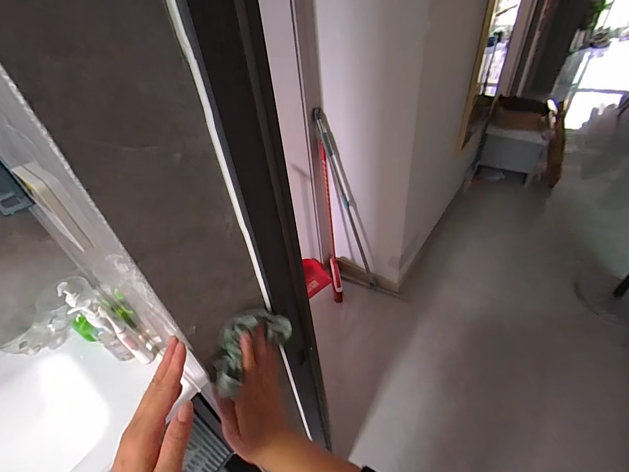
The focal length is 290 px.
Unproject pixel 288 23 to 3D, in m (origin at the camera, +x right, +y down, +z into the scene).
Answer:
(-0.096, -0.795, 1.100)

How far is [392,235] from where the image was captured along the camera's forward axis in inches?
60.47

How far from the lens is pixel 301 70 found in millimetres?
1226

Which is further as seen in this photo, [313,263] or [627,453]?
[313,263]

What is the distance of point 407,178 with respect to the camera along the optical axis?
128.6 centimetres

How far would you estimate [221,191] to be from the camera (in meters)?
0.287

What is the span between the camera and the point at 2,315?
2.263 feet

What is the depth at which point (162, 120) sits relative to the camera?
0.221 m

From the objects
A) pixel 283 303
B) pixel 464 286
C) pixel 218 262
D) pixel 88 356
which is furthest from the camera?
pixel 464 286

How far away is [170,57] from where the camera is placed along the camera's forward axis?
21.0 centimetres

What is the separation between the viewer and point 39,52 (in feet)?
0.521

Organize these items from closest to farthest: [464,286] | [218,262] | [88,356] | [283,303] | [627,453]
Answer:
1. [218,262]
2. [283,303]
3. [88,356]
4. [627,453]
5. [464,286]

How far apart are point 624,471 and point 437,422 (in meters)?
0.602

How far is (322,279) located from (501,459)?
3.790 feet

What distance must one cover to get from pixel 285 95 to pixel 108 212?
3.958 ft

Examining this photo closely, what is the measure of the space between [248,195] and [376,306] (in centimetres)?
158.5

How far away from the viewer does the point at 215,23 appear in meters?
0.223

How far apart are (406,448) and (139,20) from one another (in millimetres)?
1634

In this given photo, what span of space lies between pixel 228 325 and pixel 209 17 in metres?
0.302

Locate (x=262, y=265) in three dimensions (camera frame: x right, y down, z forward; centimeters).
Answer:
(-6.2, 3.5, 35.0)

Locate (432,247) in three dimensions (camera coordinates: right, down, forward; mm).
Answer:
(773, 75, 1932)

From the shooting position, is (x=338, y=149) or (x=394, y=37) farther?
(x=338, y=149)

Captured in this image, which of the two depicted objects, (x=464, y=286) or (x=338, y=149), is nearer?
(x=338, y=149)
